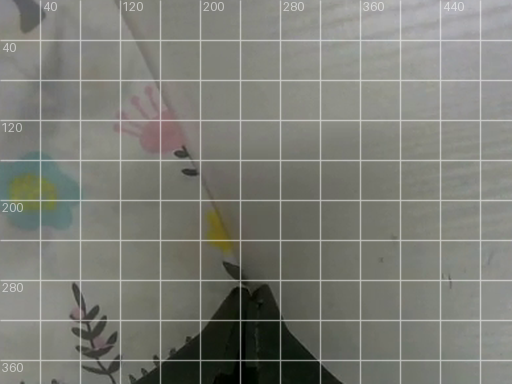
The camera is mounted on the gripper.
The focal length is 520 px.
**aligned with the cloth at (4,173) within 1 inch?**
No.

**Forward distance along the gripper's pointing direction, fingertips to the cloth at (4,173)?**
1.1 inches.

